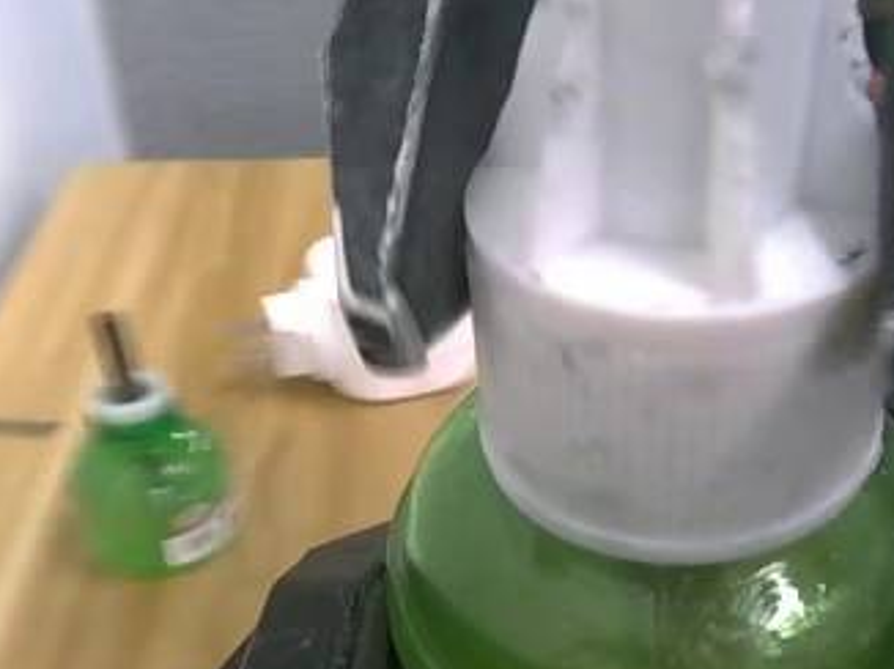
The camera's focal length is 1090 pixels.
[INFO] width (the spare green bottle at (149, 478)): 0.038 m
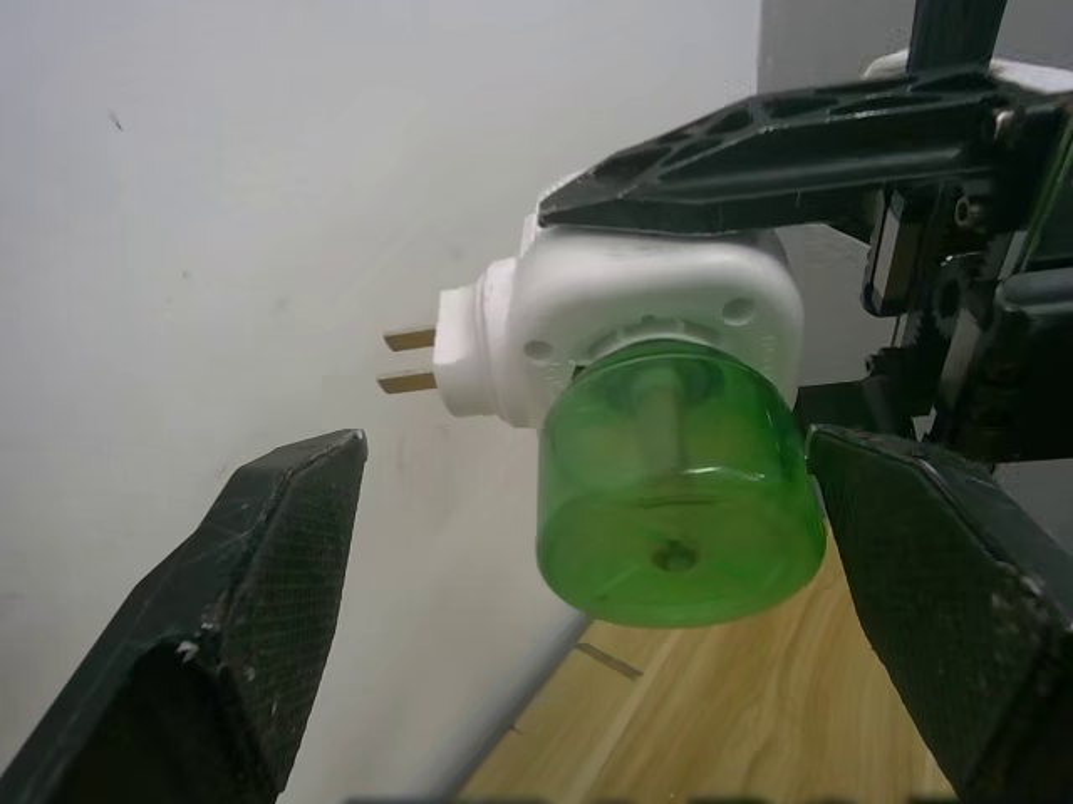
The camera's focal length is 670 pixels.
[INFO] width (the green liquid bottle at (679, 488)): 0.039 m
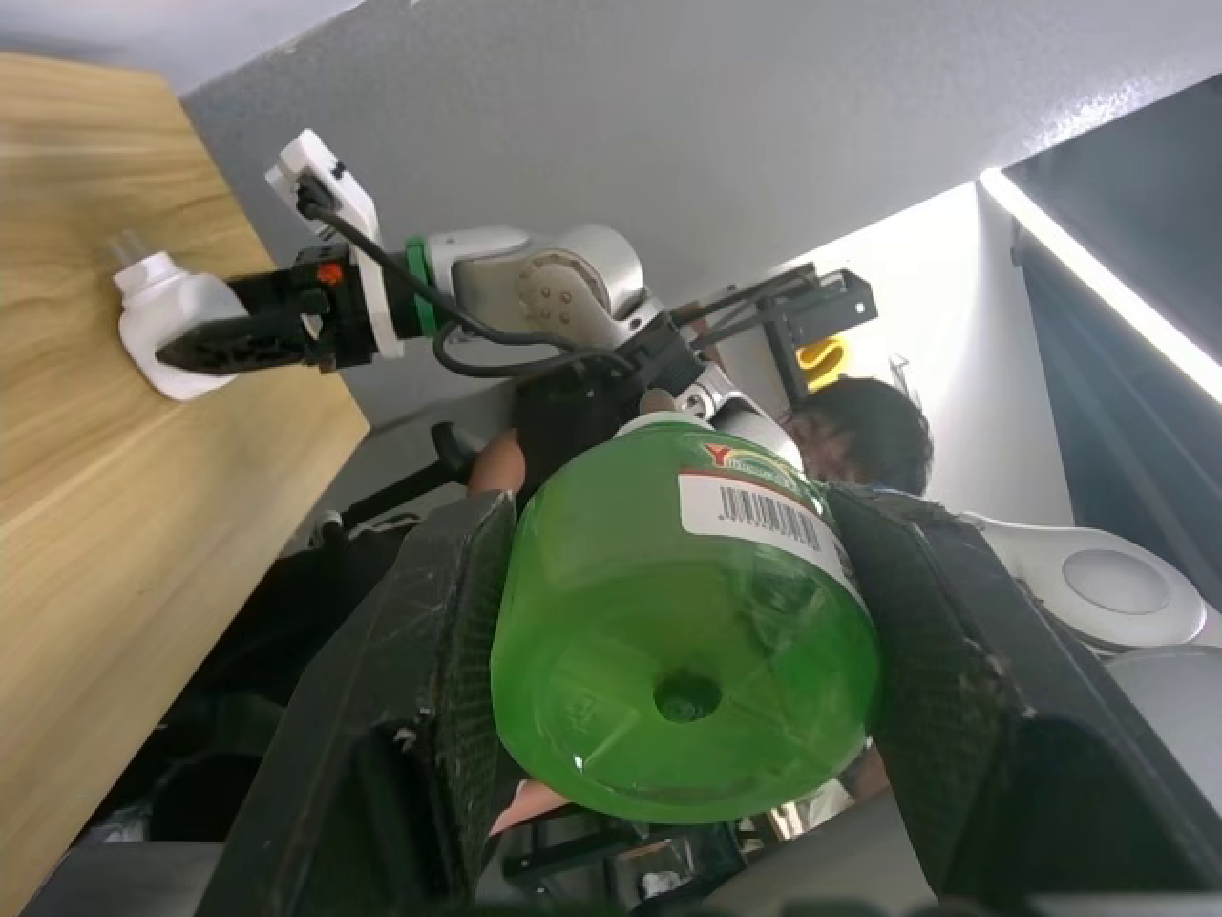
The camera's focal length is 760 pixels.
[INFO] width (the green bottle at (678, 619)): 0.039 m
